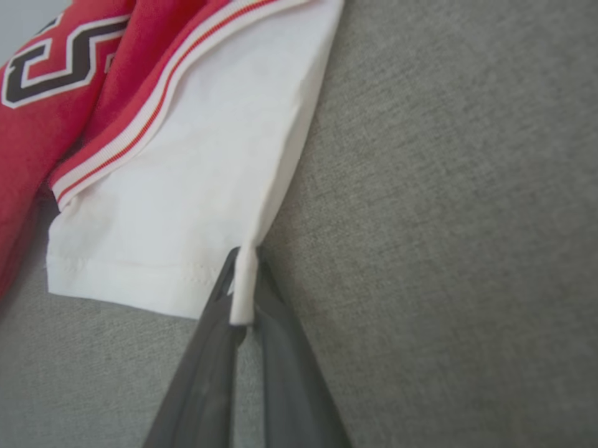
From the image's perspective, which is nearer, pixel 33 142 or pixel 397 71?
pixel 397 71

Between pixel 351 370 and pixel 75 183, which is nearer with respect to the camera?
pixel 351 370

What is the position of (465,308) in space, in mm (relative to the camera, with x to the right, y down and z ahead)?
(36, 18, 69)

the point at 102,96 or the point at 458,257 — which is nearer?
the point at 458,257

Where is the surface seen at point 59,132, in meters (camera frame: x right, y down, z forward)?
(-0.106, -0.042, 0.126)

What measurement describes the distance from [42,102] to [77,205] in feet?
0.15

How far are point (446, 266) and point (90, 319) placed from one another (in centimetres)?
12.8

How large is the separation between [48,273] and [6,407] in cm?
7.9

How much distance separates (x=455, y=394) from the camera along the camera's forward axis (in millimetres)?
67

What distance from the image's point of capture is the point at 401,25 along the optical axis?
0.09 metres

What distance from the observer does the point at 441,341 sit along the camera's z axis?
69 millimetres

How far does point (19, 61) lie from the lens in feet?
0.39

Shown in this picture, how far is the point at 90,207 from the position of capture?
0.409 feet

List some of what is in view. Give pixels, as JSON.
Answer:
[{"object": "white sleeve", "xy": [243, 292]}]

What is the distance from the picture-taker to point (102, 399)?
0.10 meters

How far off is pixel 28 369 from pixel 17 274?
0.05 metres

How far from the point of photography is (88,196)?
0.418 ft

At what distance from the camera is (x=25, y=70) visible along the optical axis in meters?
0.12
